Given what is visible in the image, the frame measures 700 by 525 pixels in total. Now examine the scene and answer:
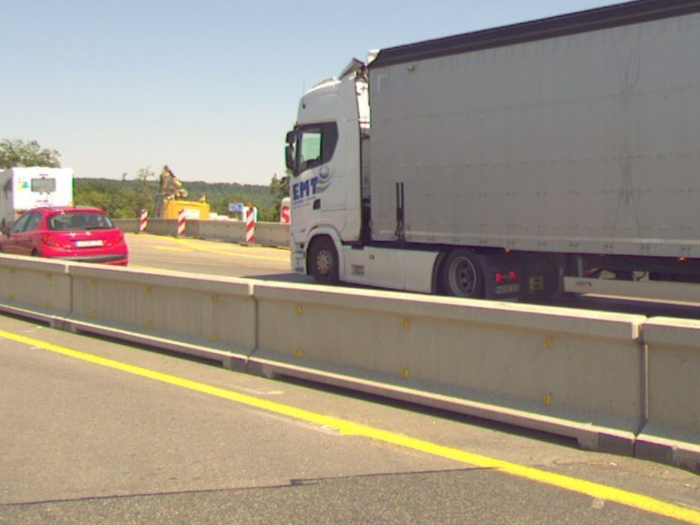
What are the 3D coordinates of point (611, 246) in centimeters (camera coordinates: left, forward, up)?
(-331, 1087, 19)

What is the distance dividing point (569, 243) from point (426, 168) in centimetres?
296

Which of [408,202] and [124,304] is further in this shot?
[408,202]

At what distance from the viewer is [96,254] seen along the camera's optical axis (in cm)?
1737

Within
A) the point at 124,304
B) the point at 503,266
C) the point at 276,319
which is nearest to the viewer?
the point at 276,319

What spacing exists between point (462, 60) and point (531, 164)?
1.97 meters

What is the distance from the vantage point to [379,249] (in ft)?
48.5

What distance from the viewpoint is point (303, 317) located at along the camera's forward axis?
7.50 m

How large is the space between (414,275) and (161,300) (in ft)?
17.7

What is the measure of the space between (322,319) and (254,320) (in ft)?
3.22

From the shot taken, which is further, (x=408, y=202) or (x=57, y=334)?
(x=408, y=202)

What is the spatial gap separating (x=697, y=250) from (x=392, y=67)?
6.90 meters

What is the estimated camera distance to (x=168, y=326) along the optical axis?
9.27 m

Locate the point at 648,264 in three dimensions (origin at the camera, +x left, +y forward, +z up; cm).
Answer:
(-379, 1091, -3)

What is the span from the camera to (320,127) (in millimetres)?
16116

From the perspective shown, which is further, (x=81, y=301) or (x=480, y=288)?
(x=480, y=288)

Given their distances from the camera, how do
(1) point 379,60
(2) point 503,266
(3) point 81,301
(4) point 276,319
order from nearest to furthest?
(4) point 276,319, (3) point 81,301, (2) point 503,266, (1) point 379,60

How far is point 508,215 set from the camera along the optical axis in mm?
12263

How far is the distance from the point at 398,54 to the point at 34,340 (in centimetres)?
665

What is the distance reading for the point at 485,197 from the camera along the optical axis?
12533 millimetres

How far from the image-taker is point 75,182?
37751 millimetres

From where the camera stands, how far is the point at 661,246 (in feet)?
33.7

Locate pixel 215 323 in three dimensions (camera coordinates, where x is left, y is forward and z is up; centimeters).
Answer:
(123, 855, -55)
